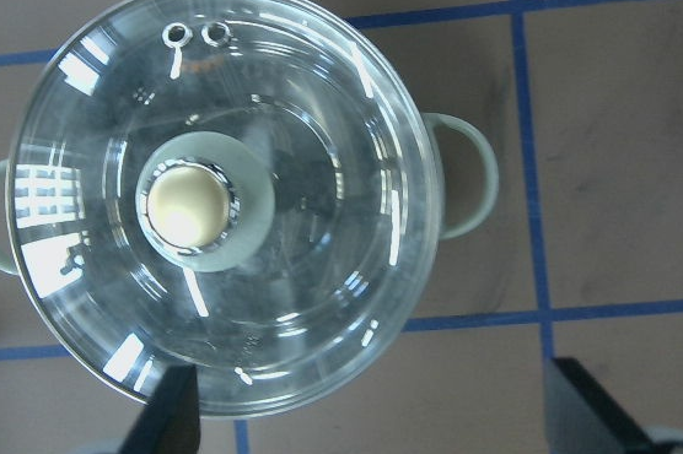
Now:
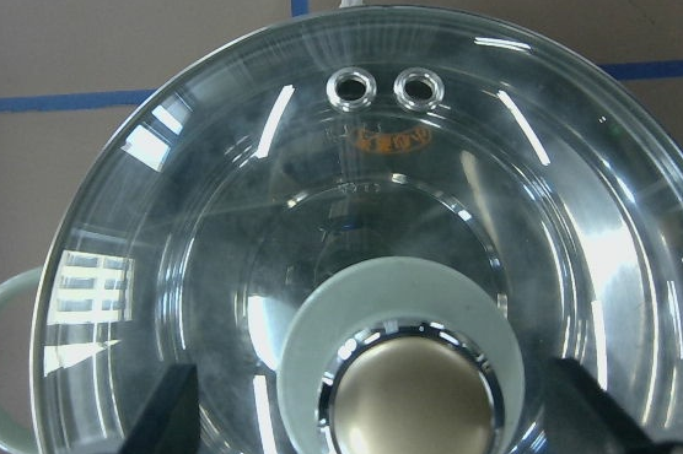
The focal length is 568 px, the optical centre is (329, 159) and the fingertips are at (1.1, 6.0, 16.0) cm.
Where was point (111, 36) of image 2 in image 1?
[66, 4]
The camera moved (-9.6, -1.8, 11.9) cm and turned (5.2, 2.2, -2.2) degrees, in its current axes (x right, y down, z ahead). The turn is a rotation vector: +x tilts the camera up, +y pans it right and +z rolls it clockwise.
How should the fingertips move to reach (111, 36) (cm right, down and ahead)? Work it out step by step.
Same point in image 1: (66, 4)
Lens distortion: small
Without the rotation = (66, 4) rotated by (-5.2, -2.2, 2.2) degrees = (50, 46)
Parallax in x = 50 - 111 = -61 px
Pixels from centre = 50 - 329 = -279 px
Depth = (focal length · move right - pixels from centre · move ahead) / parallax = (568 · (-9.6) - (-279) · 11.9) / (-61) = (-5452.8 - (-3320.1)) / (-61) = -2132.7 / (-61) = 35.0 cm
Right of the camera = (x - centre x) · depth / focal length = (111 - 329) · 35.0 / 568 = -13.4 cm
Down from the camera = (y - centre y) · depth / focal length = (36 - 159) · 35.0 / 568 = -7.6 cm
Offset = (right, down, depth) - fingertips = (-13.4, -7.6, 35.0) - (1.1, 6.0, 16.0) = (-14.5, -13.6, 19.0) cm
If I closed now, would that point be between the fingertips? no
